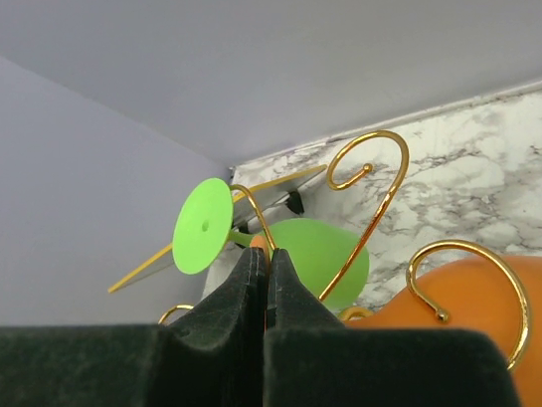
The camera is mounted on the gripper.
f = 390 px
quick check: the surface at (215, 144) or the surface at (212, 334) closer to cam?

The surface at (212, 334).

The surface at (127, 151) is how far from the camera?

I'd estimate 85.5 cm.

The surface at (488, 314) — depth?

About 15.1 cm.

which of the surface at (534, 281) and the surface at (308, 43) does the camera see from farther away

The more distant is the surface at (308, 43).

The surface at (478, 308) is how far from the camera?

15.3 cm or so.

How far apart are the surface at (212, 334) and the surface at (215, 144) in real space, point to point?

Straight line: 86.4 cm.

